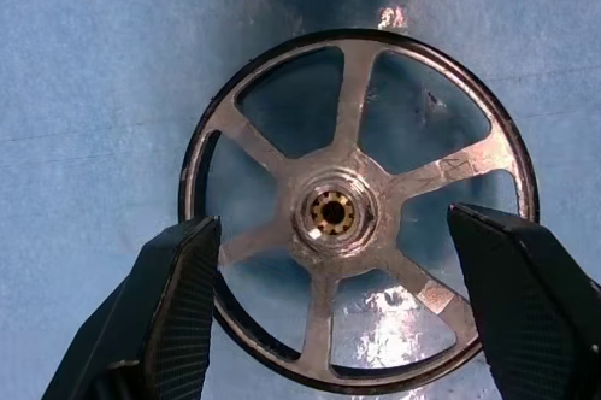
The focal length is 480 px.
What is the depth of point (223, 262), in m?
0.129
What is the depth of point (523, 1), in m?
0.119
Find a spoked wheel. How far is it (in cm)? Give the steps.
Position in the image: (340, 203)
Endpoints: (279, 371), (423, 45)
Apparent size = √((423 - 279)² + (371 - 45)²) = 356 px
Real size ≈ 9.0 cm
Depth = focal length × real size / apparent size = 480 × 9.0 / 356 = 12.1 cm
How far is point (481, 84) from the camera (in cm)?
11.5
